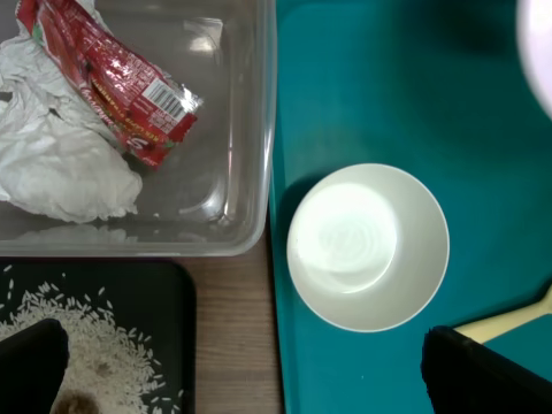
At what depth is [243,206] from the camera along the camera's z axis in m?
0.291

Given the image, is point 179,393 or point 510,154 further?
point 510,154

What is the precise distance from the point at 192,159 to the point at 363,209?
145 millimetres

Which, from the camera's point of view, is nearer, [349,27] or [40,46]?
[40,46]

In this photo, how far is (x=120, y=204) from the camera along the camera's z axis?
0.820 feet

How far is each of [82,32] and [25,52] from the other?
48 mm

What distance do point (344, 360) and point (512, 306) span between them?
6.39 inches

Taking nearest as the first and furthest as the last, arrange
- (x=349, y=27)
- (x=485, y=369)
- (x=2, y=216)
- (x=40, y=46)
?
(x=485, y=369) → (x=40, y=46) → (x=2, y=216) → (x=349, y=27)

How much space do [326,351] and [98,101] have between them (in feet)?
0.846

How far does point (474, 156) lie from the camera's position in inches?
13.39

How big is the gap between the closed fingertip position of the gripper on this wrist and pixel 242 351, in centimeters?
22.2

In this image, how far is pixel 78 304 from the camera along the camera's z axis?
0.271 m

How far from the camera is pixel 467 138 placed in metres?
0.339

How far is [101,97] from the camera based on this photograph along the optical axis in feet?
0.783

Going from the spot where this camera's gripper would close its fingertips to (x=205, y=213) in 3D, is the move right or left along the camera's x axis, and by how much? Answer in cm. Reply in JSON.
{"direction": "left", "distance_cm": 4.7}

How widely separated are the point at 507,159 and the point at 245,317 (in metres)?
0.269

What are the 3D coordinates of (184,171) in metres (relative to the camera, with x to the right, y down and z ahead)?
(-0.071, -0.027, 0.286)

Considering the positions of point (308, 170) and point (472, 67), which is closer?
point (308, 170)

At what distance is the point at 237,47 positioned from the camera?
29.2 cm

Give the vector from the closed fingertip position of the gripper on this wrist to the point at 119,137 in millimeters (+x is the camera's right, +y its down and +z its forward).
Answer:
(-97, -81, 148)

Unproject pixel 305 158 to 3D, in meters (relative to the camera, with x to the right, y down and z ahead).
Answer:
(0.023, -0.040, 0.309)

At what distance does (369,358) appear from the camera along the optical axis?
1.052ft

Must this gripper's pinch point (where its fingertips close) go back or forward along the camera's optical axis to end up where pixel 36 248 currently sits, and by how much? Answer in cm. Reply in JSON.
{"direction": "forward", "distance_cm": 11.1}

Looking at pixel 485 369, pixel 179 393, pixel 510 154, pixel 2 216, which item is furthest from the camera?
pixel 510 154

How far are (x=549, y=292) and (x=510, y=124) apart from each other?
15.3 centimetres

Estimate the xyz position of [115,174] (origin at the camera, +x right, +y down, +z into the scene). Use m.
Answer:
(-0.108, -0.022, 0.244)

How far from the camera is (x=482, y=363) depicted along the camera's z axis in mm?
77
